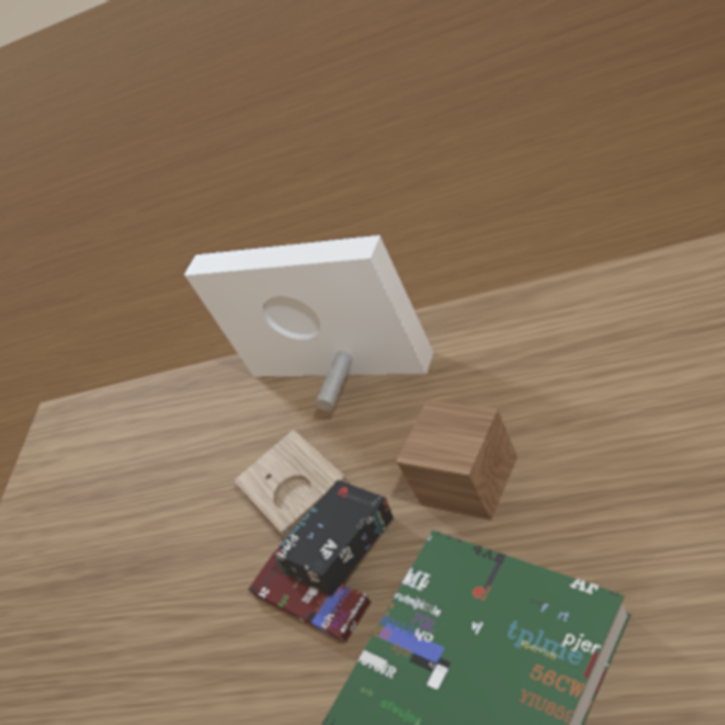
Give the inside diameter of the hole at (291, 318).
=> 0.050 meters
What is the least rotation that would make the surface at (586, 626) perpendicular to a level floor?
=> 90 deg
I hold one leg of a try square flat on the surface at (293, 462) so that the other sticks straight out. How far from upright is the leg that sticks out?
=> 0 deg
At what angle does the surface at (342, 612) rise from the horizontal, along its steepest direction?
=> 0 deg
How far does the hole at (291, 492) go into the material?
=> 0.006 meters
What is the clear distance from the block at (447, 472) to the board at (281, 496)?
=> 0.061 meters
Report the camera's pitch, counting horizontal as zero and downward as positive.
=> 41 deg
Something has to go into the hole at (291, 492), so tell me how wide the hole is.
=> 0.031 meters
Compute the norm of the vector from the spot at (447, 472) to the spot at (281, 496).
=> 0.154 meters
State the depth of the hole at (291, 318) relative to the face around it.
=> 0.005 meters
